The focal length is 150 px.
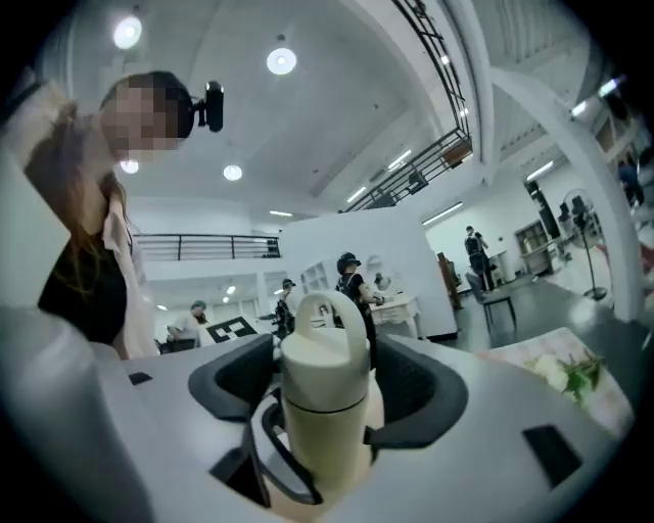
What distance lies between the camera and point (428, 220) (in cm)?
399.8

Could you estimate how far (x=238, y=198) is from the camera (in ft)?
19.420

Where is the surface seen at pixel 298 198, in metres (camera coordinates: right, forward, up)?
(-1.230, 7.217, 2.991)

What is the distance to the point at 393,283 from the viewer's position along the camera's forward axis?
91.69 inches

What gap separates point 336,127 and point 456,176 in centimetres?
395.1

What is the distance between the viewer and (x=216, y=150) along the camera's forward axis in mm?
3729

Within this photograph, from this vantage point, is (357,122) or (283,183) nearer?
(357,122)

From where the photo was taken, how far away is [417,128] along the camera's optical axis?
444.2 cm

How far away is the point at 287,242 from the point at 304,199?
3655 mm

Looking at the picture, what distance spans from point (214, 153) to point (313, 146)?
3.381m

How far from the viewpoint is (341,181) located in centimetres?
681.5

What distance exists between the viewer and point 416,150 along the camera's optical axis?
5557mm

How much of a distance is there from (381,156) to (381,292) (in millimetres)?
6240

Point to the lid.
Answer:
(325, 347)

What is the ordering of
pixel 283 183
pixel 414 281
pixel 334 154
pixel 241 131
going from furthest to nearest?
pixel 283 183
pixel 334 154
pixel 241 131
pixel 414 281

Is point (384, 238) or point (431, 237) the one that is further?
point (431, 237)

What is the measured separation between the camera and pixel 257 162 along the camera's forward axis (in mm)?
4737

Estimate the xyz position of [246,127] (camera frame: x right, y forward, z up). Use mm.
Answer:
(-2277, 3431, 3914)
